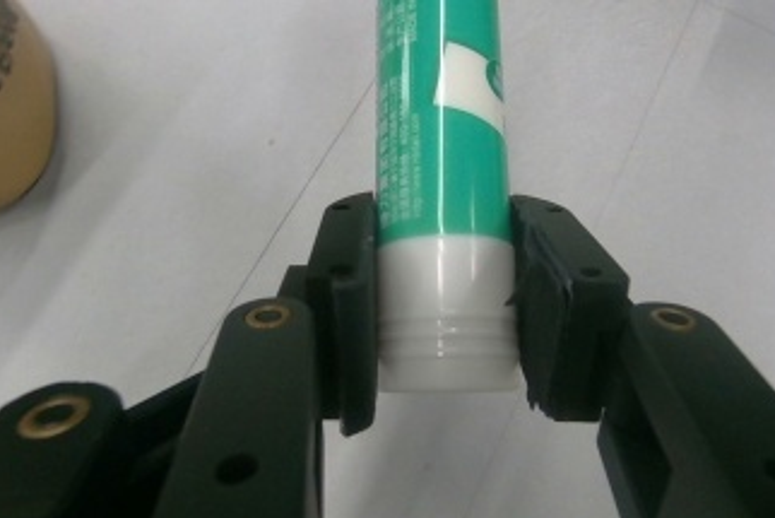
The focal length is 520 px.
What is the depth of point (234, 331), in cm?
6.5
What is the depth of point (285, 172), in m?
0.17
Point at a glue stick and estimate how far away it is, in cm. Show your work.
Position in the image: (446, 319)
Edges: (379, 196), (507, 194)
Span in the image = √((507 − 379)² + (196 − 194)²) = 128 px
Real span ≈ 2.0 cm
Distance = focal length × real span ÷ span in the image = 520 × 2.0 ÷ 128 = 8.1 cm
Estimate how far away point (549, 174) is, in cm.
17.9
